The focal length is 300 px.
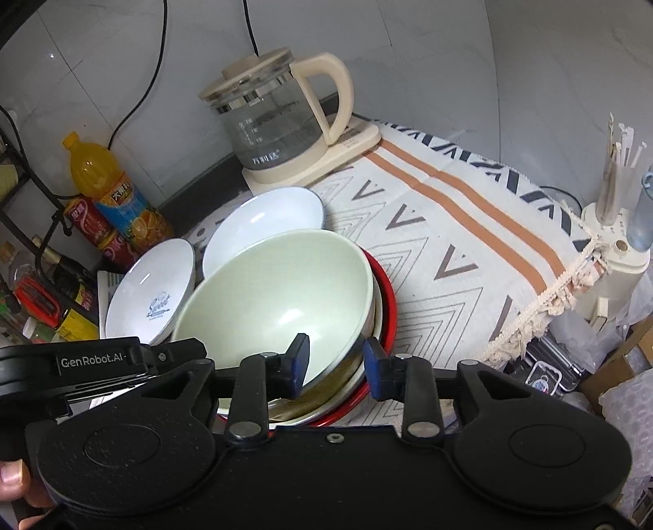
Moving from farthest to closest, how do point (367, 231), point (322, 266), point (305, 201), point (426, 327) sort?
point (305, 201)
point (367, 231)
point (426, 327)
point (322, 266)

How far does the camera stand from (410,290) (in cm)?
28.4

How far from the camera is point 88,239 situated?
42.0 centimetres

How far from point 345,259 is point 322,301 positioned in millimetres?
40

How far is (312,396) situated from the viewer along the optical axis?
13.7cm

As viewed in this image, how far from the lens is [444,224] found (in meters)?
0.314

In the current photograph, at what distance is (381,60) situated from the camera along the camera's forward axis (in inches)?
21.74

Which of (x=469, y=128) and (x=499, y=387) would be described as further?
(x=469, y=128)

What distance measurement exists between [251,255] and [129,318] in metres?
0.331

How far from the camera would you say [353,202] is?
38.9 centimetres

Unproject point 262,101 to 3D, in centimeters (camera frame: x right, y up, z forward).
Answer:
(-9.6, 21.8, 34.3)

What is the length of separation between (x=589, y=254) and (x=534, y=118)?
2.412 ft

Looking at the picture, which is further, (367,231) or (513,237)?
(367,231)

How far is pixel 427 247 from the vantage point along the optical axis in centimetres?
30.6

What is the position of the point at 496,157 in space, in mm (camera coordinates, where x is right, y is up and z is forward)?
(585, 409, 944)

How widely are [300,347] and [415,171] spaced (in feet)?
1.097

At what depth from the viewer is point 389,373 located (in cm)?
9.8

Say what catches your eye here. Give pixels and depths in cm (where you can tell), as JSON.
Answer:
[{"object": "glass kettle", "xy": [274, 118]}, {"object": "pale green bowl", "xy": [282, 294], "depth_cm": 22.7}, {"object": "orange juice bottle", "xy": [110, 192], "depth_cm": 37.7}]
